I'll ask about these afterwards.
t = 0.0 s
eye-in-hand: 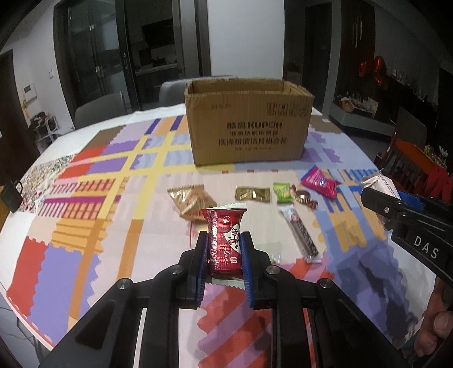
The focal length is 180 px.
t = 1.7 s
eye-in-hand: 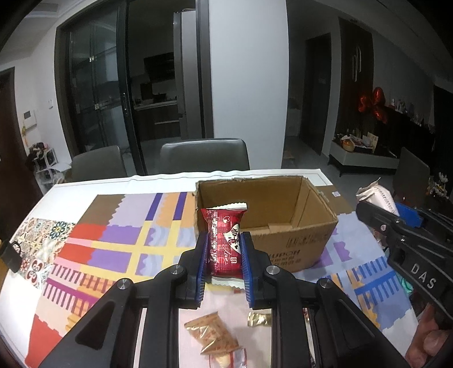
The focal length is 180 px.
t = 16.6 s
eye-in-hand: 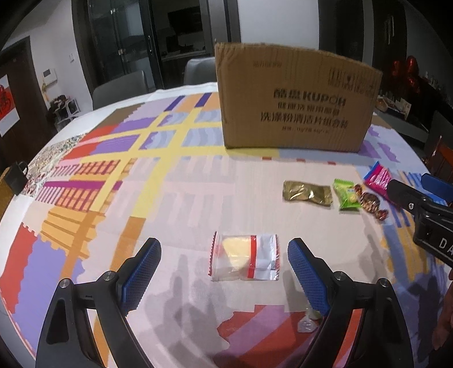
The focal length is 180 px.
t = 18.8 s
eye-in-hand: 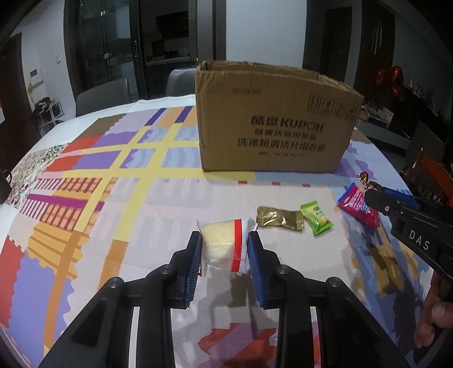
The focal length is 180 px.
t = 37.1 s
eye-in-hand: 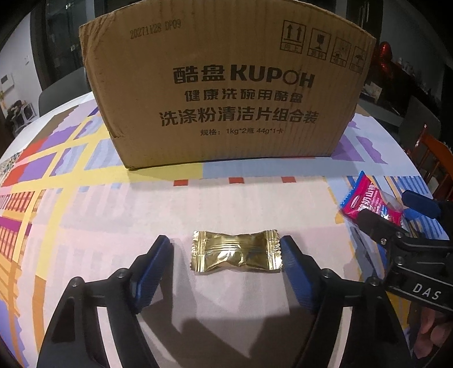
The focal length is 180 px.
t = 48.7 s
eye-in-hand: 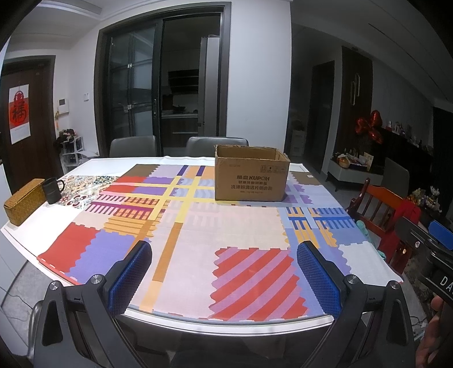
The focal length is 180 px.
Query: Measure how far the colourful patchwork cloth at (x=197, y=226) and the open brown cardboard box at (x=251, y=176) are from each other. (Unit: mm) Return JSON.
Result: {"value_mm": 221}
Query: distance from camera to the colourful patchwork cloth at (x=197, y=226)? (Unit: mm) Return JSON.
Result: {"value_mm": 458}
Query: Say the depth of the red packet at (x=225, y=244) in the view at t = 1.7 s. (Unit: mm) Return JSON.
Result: {"value_mm": 101}
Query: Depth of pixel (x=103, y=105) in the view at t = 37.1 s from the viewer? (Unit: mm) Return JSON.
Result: {"value_mm": 102}
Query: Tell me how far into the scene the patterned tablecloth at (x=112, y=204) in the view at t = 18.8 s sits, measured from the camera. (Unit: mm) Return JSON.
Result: {"value_mm": 223}
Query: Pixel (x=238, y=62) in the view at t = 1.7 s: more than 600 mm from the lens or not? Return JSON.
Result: {"value": true}
